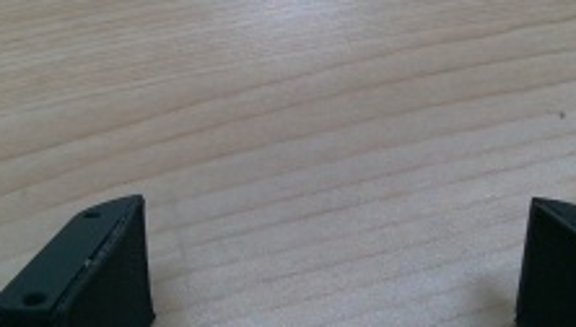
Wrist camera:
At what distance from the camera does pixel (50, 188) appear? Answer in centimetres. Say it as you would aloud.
twelve centimetres
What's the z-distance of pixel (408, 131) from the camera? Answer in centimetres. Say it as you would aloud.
thirteen centimetres
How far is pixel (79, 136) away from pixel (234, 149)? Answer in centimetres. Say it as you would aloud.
three centimetres
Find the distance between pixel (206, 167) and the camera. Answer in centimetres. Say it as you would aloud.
twelve centimetres
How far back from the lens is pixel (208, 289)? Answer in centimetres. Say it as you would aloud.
ten centimetres
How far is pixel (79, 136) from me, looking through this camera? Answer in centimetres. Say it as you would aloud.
twelve centimetres
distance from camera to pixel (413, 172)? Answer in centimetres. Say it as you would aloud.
twelve centimetres
